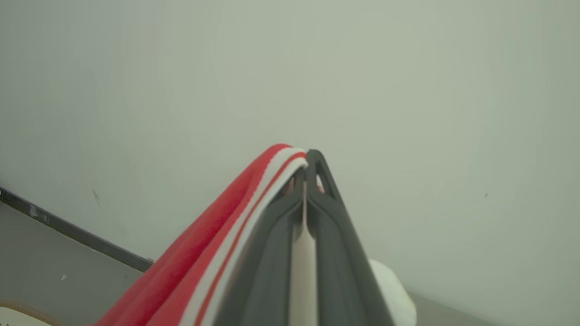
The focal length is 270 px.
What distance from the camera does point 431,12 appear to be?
43.4cm

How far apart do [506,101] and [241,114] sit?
1.572 ft

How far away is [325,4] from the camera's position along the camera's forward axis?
463 mm

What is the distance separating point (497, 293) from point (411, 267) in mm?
182

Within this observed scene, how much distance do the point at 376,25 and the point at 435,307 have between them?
568 millimetres

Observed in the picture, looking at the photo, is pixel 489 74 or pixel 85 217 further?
pixel 85 217

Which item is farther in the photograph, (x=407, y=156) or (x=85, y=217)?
(x=85, y=217)

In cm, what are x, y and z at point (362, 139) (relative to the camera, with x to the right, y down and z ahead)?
(14.0, -4.6, 52.5)

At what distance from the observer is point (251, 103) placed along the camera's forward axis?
0.549m

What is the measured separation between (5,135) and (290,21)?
2.669 feet

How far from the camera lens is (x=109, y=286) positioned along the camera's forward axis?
2.295 feet

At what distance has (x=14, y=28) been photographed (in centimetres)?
59.8

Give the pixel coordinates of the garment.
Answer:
[203, 278]

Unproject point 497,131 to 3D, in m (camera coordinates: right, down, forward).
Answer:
(0.363, -0.055, 0.469)

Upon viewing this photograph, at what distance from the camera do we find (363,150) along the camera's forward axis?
53.1 centimetres

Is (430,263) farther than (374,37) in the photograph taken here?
Yes

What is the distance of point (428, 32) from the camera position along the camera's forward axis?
443 mm

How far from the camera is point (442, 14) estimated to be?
431 mm
